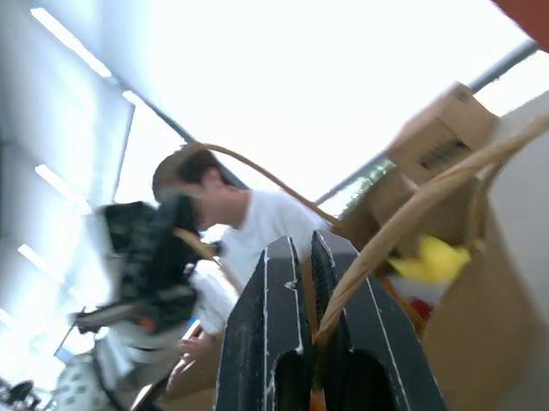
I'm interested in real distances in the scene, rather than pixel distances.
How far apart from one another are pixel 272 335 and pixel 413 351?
25 millimetres

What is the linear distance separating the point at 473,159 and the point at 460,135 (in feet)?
1.940

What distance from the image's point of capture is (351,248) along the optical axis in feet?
0.264

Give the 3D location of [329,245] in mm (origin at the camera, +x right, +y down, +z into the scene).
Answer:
(13, 9, 82)

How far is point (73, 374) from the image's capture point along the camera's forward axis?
296mm

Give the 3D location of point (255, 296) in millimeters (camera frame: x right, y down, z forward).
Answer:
(-4, 18, 70)

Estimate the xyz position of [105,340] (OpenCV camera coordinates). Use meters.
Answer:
(-0.144, 0.116, 0.292)

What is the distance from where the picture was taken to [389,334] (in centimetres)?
6.1

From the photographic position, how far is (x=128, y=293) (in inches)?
8.93

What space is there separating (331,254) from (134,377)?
284 millimetres

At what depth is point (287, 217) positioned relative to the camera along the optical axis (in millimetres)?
934

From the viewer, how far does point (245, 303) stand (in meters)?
0.069

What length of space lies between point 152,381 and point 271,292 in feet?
0.953

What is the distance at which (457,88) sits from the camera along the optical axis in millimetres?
588

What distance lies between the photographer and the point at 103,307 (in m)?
0.227

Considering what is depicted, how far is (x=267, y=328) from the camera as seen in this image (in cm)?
6.0
